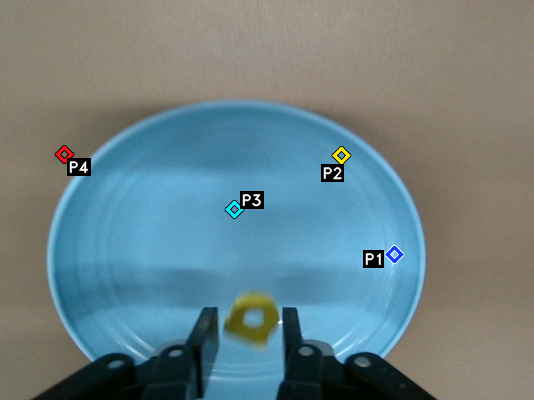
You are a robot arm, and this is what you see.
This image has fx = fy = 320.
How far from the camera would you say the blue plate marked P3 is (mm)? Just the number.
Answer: 179
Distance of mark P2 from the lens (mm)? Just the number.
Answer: 159
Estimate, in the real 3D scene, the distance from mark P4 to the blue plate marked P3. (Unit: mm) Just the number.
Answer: 93
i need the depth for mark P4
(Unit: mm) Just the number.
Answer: 165
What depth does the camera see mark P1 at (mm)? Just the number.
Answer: 181
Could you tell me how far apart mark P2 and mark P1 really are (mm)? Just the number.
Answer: 66
